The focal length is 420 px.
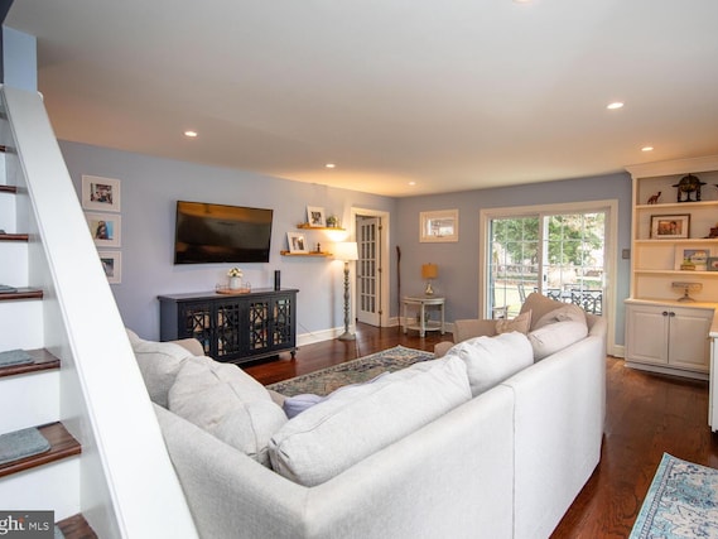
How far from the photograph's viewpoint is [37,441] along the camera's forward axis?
4.03ft

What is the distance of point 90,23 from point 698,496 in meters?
3.84

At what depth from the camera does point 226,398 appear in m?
1.26

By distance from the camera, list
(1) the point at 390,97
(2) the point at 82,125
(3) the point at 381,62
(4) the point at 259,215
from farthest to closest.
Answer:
(4) the point at 259,215
(2) the point at 82,125
(1) the point at 390,97
(3) the point at 381,62

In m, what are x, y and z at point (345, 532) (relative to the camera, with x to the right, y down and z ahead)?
(-0.03, 0.52, 0.82)

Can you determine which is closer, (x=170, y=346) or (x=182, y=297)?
(x=170, y=346)

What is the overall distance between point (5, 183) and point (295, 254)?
386 centimetres

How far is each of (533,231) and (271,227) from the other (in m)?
3.69

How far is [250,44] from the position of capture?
208cm

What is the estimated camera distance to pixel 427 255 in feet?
23.3

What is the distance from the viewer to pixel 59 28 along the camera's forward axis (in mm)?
1997

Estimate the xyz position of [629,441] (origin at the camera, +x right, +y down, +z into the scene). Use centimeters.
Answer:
(189, 120, 285)

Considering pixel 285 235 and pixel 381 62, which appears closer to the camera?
pixel 381 62

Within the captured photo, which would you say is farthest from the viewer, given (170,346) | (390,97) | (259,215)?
(259,215)

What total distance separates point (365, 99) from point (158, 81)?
1265 millimetres

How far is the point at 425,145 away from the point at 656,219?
3046 millimetres

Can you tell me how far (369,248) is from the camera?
25.0 feet

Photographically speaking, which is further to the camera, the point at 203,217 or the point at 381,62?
the point at 203,217

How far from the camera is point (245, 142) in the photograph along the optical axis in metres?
3.82

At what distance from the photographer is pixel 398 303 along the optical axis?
749 cm

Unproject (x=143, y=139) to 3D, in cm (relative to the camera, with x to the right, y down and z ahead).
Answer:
(-194, -117, 380)

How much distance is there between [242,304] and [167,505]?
3.79 meters

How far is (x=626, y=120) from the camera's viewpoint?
10.1 ft
